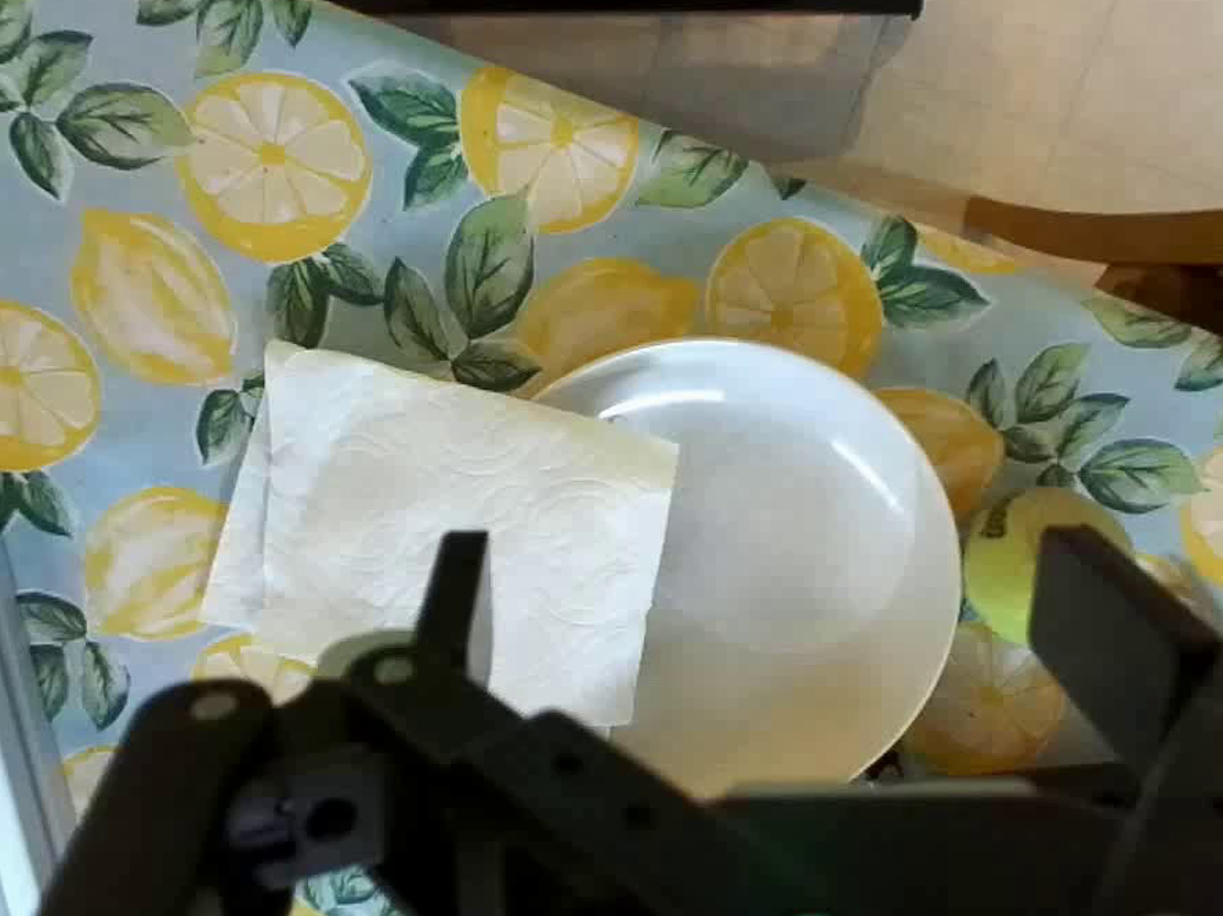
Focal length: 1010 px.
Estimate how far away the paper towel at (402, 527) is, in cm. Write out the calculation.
True size ≈ 18.0 cm
Opposite edges: (237, 485), (651, 591)
Size in the image = sqrt((651 - 237)^2 + (591 - 485)^2) = 427 px
Distance from the camera = focal length * true size / size in the image = 1010 * 18.0 / 427 = 42.6 cm
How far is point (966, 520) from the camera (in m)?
0.440
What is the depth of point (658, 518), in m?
0.385
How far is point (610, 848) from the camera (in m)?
0.081
